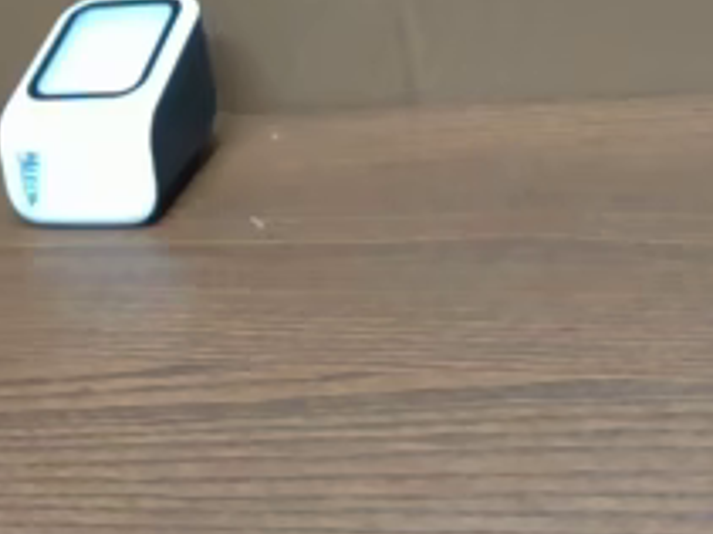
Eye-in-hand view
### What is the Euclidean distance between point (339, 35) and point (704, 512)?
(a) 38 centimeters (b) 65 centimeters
a

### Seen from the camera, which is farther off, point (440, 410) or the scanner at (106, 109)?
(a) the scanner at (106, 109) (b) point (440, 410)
a

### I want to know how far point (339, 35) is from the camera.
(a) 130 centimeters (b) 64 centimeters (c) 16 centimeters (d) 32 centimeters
b

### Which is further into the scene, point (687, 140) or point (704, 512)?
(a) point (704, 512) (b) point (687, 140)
b

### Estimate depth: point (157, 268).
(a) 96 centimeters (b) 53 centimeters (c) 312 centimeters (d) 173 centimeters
b

